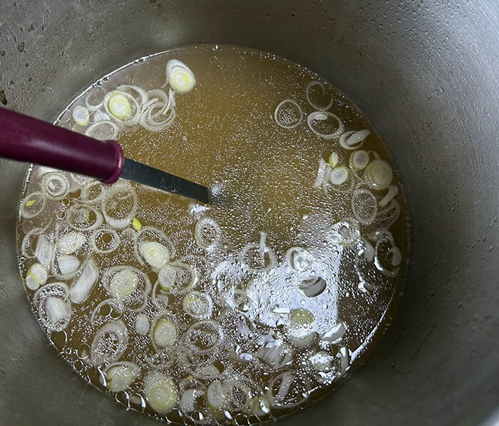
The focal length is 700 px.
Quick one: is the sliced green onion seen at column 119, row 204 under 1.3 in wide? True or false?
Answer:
true
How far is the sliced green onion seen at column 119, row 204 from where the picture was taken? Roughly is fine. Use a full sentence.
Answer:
From where the picture was taken, the sliced green onion seen at column 119, row 204 is about 15 in away.
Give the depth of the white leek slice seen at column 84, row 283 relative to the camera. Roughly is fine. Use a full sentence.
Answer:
Measured from the camera, the white leek slice seen at column 84, row 283 is 15 in away.
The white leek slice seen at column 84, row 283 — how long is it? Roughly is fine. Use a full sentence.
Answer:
The object referred to as the white leek slice seen at column 84, row 283 is roughly 1 in long.
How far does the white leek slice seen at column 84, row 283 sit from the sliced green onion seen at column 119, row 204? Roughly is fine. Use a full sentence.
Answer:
Measured in 3D, the distance from the sliced green onion seen at column 119, row 204 to the white leek slice seen at column 84, row 283 is 2 in.
